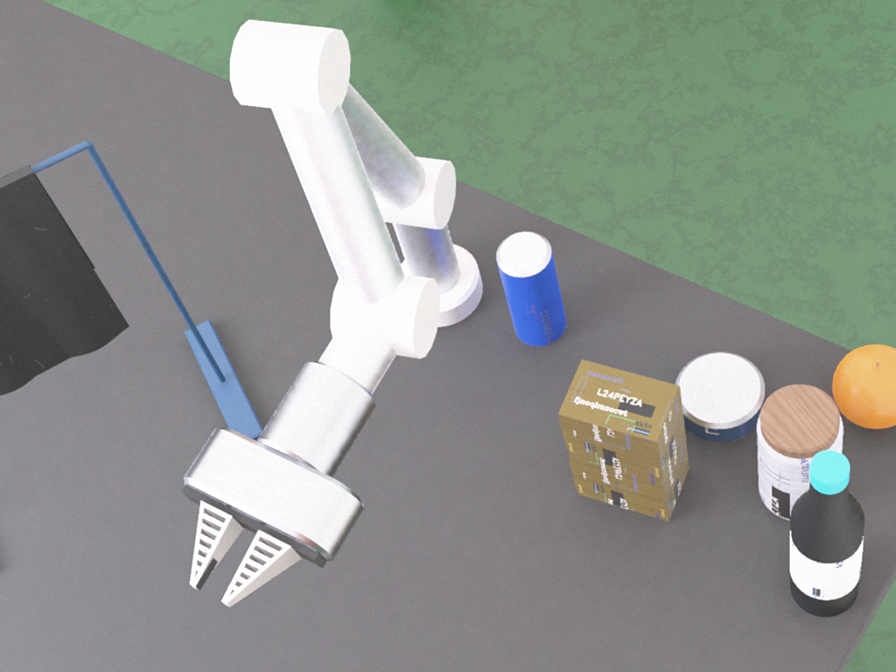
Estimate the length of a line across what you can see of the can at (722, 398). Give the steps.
Actual size ≈ 8.7 cm
Opposite edges: (713, 353), (731, 440)
Size in pixels = √((731 − 713)² + (440 − 353)²) = 89 px
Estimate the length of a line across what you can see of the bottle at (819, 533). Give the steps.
Actual size ≈ 5.8 cm
Opposite edges: (790, 533), (863, 533)
Size in pixels = 863 − 790 = 73 px
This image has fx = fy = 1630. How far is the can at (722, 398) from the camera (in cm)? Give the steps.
Depth = focal length × actual size ÷ size in pixels = 1630 × 8.7 ÷ 89 = 159.3 cm
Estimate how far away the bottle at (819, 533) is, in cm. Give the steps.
Depth = focal length × actual size ÷ size in pixels = 1630 × 5.8 ÷ 73 = 129.5 cm
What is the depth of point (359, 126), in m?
1.34
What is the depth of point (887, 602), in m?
2.06
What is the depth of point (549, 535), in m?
1.53
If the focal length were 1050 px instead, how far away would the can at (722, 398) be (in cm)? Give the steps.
Depth = focal length × actual size ÷ size in pixels = 1050 × 8.7 ÷ 89 = 102.6 cm
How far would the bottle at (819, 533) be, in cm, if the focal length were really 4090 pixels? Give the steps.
Depth = focal length × actual size ÷ size in pixels = 4090 × 5.8 ÷ 73 = 325.0 cm
